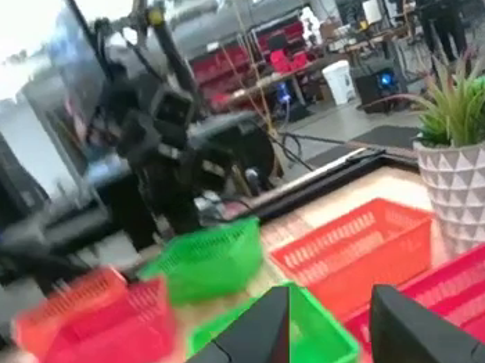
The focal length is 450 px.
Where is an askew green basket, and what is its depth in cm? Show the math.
Location: (209, 261)
Endpoints: (165, 275), (263, 249)
Size in pixels = √((263 - 165)² + (275 - 249)²) = 101 px
True size ≈ 14.3 cm
Distance from the camera = focal length · true size / size in pixels = 450 · 14.3 / 101 = 63.7 cm
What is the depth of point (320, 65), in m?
3.809
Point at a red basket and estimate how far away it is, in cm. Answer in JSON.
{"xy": [118, 337], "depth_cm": 51.1}
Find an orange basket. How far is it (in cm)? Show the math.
Location: (38, 327)
Endpoints: (18, 345), (116, 270)
Size in pixels = √((116 - 18)² + (345 - 270)²) = 123 px
True size ≈ 17.5 cm
Distance from the camera = focal length · true size / size in pixels = 450 · 17.5 / 123 = 64.0 cm
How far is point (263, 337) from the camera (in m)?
0.076
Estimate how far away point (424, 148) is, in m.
0.415
